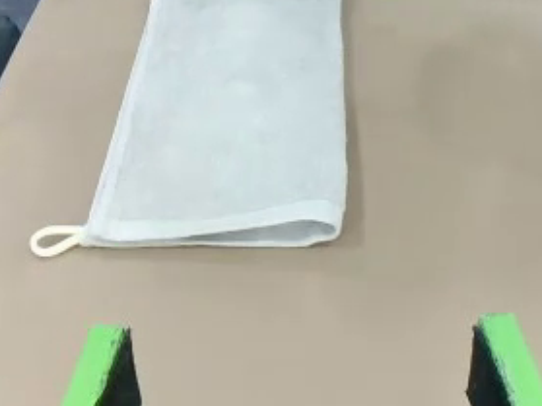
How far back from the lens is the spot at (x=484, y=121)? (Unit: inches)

Roughly 20.3in

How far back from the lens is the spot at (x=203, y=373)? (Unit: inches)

Roughly 15.9in

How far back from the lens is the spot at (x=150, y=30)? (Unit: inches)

Roughly 24.4in

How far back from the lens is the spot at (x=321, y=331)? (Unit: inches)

Roughly 16.4in

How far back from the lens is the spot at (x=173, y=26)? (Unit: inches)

Roughly 24.5in

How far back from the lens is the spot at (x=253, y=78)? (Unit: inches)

Roughly 22.3in

